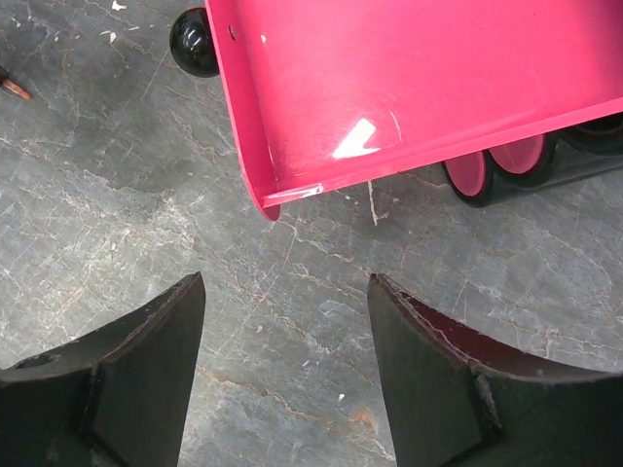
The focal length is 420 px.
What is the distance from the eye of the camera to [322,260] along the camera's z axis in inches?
11.76

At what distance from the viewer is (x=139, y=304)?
0.29 m

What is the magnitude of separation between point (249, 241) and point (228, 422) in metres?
0.12

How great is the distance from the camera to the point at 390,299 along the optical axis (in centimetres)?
11.8

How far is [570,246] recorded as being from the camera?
31.0 centimetres

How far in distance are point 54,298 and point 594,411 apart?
320 mm

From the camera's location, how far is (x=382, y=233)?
303 mm

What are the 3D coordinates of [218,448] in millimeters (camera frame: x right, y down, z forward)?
(-63, 145, 280)

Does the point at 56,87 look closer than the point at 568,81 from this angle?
No

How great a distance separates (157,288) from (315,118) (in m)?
0.17

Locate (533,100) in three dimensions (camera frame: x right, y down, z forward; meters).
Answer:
(0.090, -0.054, 0.174)

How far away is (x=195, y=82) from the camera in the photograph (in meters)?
0.31

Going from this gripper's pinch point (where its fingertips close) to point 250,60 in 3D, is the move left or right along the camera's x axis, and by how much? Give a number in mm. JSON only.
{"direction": "left", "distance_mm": 19}

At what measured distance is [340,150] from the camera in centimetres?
18.9

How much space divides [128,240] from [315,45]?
0.620 feet

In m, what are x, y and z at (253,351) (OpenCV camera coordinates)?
(-0.040, 0.082, 0.289)

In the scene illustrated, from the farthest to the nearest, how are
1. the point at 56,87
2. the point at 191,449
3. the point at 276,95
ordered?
the point at 56,87, the point at 191,449, the point at 276,95

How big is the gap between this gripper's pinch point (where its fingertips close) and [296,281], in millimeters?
148

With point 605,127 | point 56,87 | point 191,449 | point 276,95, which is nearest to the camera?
point 605,127

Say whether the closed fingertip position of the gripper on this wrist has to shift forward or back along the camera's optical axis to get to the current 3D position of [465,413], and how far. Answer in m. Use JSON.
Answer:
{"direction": "back", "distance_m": 0.080}

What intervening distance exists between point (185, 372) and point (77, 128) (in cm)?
25.4

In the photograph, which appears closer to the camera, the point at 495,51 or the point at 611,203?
the point at 495,51

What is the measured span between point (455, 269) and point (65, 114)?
1.000ft

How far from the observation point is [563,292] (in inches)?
12.06

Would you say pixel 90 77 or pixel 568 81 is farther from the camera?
pixel 90 77

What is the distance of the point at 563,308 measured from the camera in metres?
0.30

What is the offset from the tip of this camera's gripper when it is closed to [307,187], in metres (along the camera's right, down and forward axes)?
(0.007, -0.036, 0.022)
